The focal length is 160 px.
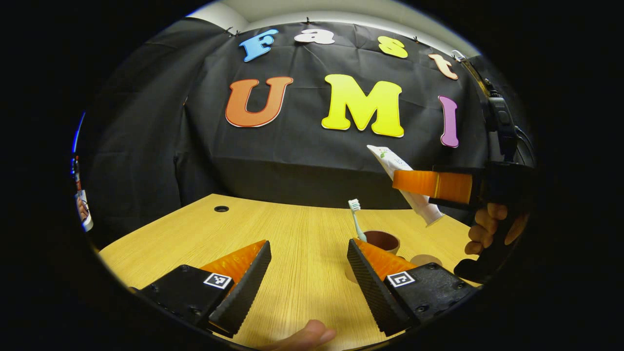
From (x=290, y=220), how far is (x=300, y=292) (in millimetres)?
294

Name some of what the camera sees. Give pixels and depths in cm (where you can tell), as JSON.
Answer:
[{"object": "cup", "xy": [381, 241], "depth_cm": 25.4}, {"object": "counter", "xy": [292, 234], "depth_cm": 38.2}, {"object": "toothbrush", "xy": [355, 217]}]

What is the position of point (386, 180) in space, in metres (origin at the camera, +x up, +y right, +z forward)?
(-0.005, 0.306, 0.569)

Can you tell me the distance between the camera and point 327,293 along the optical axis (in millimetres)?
185

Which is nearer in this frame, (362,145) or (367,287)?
(367,287)

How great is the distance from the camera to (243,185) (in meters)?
0.601

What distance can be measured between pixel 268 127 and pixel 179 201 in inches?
24.11

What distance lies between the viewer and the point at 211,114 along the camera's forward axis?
0.547m

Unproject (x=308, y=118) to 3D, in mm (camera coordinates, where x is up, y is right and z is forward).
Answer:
(265, -5, 556)

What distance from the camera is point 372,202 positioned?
0.598 m

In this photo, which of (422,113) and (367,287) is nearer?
(367,287)

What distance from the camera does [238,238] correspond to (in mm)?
321

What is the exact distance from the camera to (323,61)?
514mm

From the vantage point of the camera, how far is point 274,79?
0.544 meters

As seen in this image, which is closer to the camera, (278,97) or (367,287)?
(367,287)

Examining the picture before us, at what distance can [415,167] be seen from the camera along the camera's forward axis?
0.549 metres

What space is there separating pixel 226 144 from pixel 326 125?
0.415m

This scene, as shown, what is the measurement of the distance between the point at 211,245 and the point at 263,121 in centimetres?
52.3
